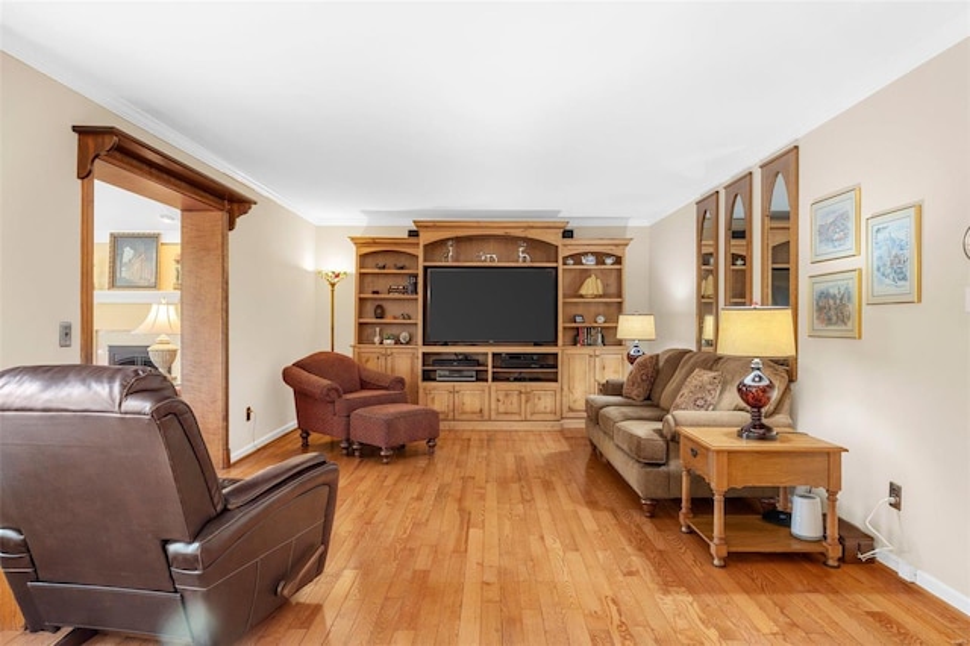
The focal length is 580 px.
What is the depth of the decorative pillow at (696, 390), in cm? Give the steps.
Opposite edges: (670, 412), (720, 372)
Physical size ≈ 44.0 cm
Size in pixels = √((720 − 670)² + (412 − 372)²) = 64 px
Depth = focal length × physical size ÷ size in pixels = 580 × 44.0 ÷ 64 = 398.8 cm
